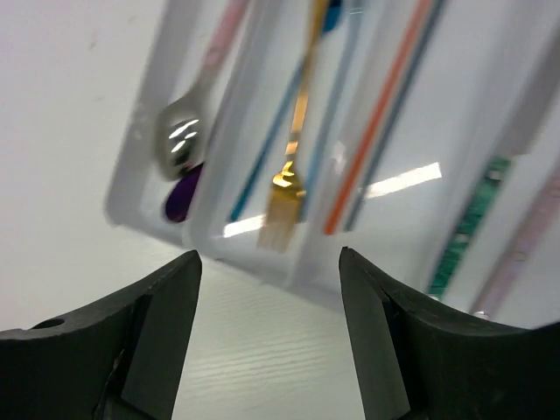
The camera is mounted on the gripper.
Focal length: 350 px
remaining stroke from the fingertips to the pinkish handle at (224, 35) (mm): 198
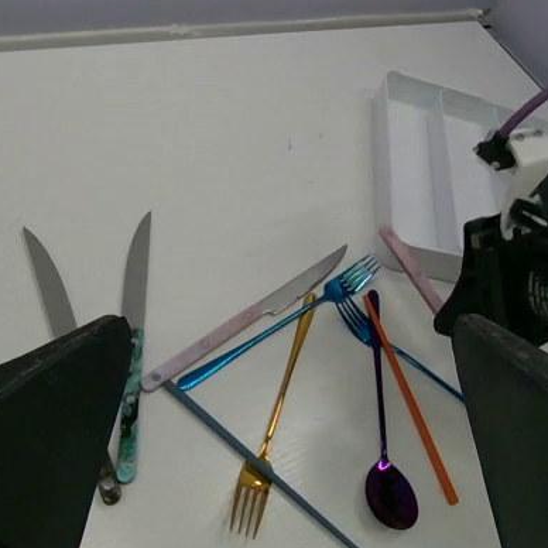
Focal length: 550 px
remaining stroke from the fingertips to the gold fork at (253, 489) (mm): 40
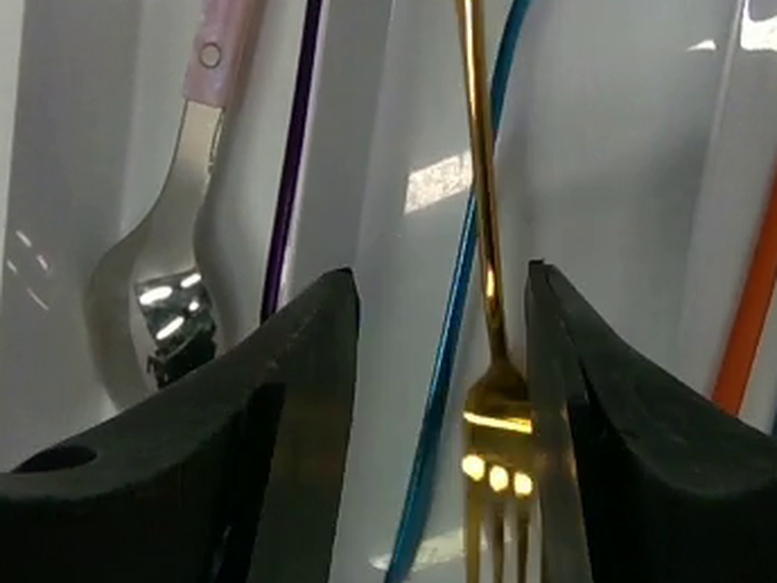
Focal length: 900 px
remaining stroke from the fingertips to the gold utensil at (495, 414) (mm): 7
